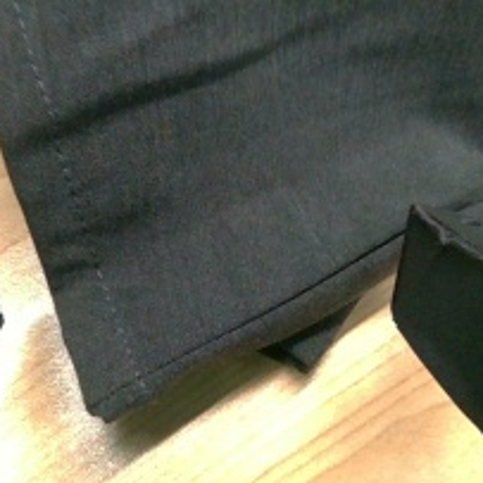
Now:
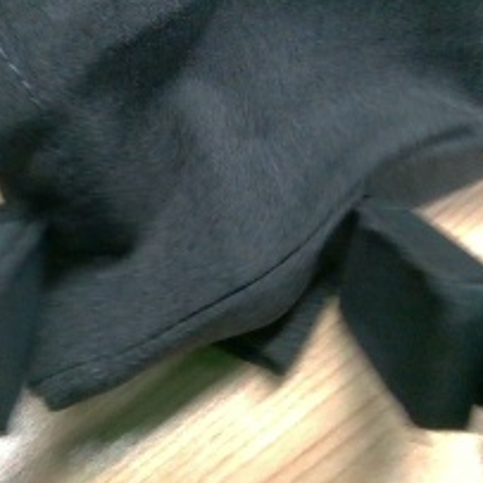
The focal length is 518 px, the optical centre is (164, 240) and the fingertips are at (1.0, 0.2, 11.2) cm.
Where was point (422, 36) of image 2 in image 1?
[436, 90]
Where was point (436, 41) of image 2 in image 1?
[449, 94]
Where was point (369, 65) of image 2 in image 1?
[392, 117]
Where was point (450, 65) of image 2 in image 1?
[461, 114]
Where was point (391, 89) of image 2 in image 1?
[410, 137]
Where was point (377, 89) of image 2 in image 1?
[398, 138]
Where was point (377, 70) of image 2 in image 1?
[398, 121]
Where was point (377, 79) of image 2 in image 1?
[398, 129]
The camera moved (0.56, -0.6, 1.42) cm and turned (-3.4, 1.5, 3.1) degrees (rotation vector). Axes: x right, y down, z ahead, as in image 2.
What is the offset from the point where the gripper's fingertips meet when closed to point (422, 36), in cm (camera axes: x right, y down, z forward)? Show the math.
In image 1: (436, 90)
Lens distortion: small
Without the rotation = (436, 90) rotated by (3.4, -1.5, -3.1) degrees = (415, 44)
Parallax in y = 44 − 36 = 8 px, too small to triangulate
Estimated depth ≈ 10.2 cm
Right of the camera = (x − centre x) × depth / focal length = (422 − 164) × 10.2 / 518 = 5.1 cm
Down from the camera = (y − centre y) × depth / focal length = (36 − 240) × 10.2 / 518 = -4.0 cm
From the fingertips = (right, down, depth) − fingertips = (5.1, -4.0, 10.2) − (1.0, 0.2, 11.2) = (4.1, -4.2, -1.0) cm
Would the fingertips close on that exact spot? no
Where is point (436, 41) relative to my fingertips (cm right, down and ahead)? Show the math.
In image 1: (449, 94)
Lens distortion: small
Without the rotation = (449, 94) rotated by (3.4, -1.5, -3.1) degrees = (428, 47)
Parallax in x = 428 − 436 = -8 px, too small to triangulate
Estimated depth ≈ 10.3 cm
Right of the camera = (x − centre x) × depth / focal length = (436 − 164) × 10.3 / 518 = 5.4 cm
Down from the camera = (y − centre y) × depth / focal length = (41 − 240) × 10.3 / 518 = -4.0 cm
From the fingertips = (right, down, depth) − fingertips = (5.4, -4.0, 10.3) − (1.0, 0.2, 11.2) = (4.4, -4.2, -0.9) cm
Would the fingertips close on that exact spot? no
